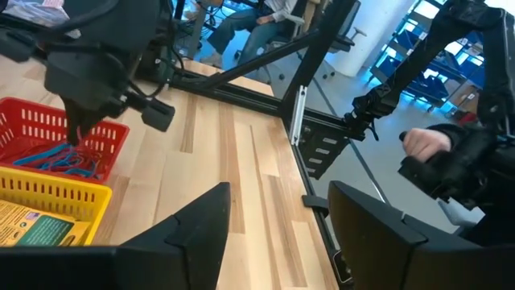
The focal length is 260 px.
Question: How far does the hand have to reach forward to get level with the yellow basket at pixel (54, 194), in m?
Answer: Roughly 0.153 m ahead of the tips.

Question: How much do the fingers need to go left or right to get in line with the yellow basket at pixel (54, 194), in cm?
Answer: From here, 23.8 cm left.

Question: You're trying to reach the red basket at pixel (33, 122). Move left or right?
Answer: The red basket at pixel (33, 122)? left.

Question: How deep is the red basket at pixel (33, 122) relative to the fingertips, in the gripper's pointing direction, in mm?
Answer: Approximately 245 mm.

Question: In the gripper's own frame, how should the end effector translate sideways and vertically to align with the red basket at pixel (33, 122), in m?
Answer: It's 0.319 m left and 0.032 m down in the gripper's frame.

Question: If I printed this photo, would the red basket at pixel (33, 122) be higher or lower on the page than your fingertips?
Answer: In the photo, the red basket at pixel (33, 122) appears higher than the fingertips.

